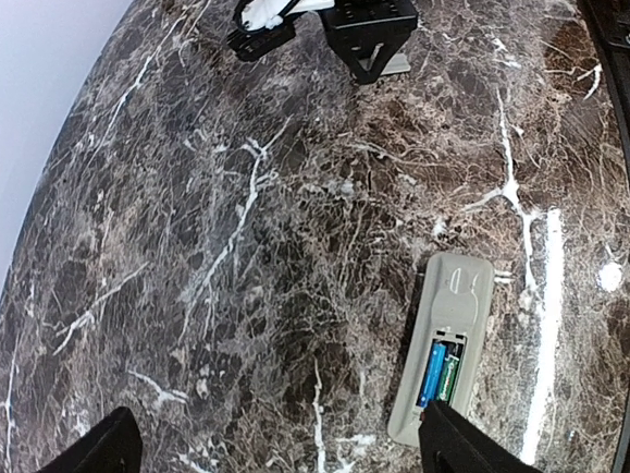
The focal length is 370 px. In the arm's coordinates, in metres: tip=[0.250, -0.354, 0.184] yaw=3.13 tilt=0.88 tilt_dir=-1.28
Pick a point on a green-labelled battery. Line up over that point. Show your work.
Green-labelled battery: pixel (447, 380)
Spot straight below the gripper: (362, 397)
Offset right in the picture ≈ 0.059 m
Offset up in the picture ≈ 0.007 m
Picture right, in the arm's axes = (cos(yaw), sin(yaw)) = (cos(3.13), sin(3.13)) = (-1.000, 0.012)
Picture up, in the arm's axes = (-sin(yaw), cos(yaw)) = (-0.012, -1.000)
Move = offset right × picture right + offset up × picture up = 0.059 × (-1.000, 0.012) + 0.007 × (-0.012, -1.000) = (-0.059, -0.006) m
Target = tip + move = (0.250, -0.354) + (-0.059, -0.006) = (0.191, -0.360) m
Distance to move = √((-0.059)² + (-0.006)²) = 0.059 m
Lined up before moving (within 0.02 m)? 0.059 ≥ 0.02, so no
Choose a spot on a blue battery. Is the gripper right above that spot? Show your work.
Blue battery: pixel (437, 353)
Spot straight below the gripper: (362, 397)
Offset right in the picture ≈ 0.054 m
Offset up in the picture ≈ 0.025 m
Picture right, in the arm's axes = (cos(yaw), sin(yaw)) = (cos(3.13), sin(3.13)) = (-1.000, 0.012)
Picture up, in the arm's axes = (-sin(yaw), cos(yaw)) = (-0.012, -1.000)
Move = offset right × picture right + offset up × picture up = 0.054 × (-1.000, 0.012) + 0.025 × (-0.012, -1.000) = (-0.054, -0.024) m
Target = tip + move = (0.250, -0.354) + (-0.054, -0.024) = (0.196, -0.378) m
Distance to move = √((-0.054)² + (-0.024)²) = 0.059 m
Lined up (within 0.02 m)? 0.059 ≥ 0.02, so no
